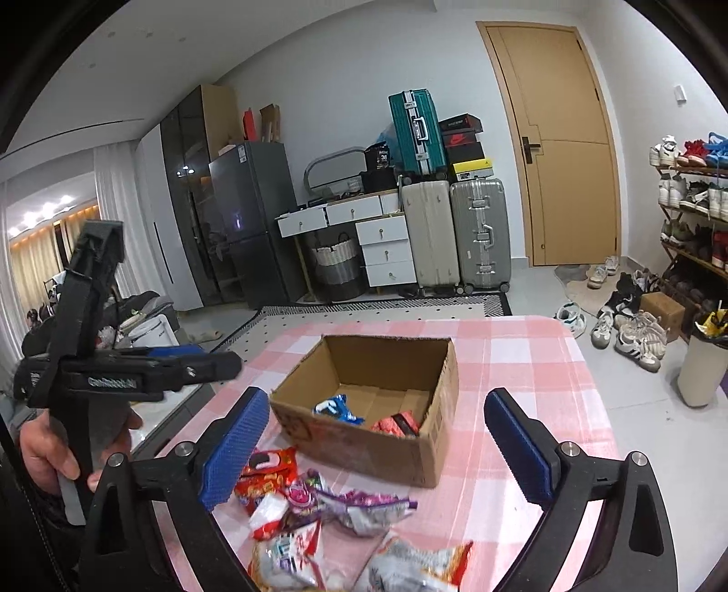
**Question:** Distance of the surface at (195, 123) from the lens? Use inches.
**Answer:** around 70.1 in

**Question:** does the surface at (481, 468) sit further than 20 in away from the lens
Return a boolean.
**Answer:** false

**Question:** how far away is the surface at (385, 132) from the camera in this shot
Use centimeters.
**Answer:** around 194.4 cm

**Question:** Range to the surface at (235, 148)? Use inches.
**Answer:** around 69.5 in

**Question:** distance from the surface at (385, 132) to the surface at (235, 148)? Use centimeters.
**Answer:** around 124.4 cm

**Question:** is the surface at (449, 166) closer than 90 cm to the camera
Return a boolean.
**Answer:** false

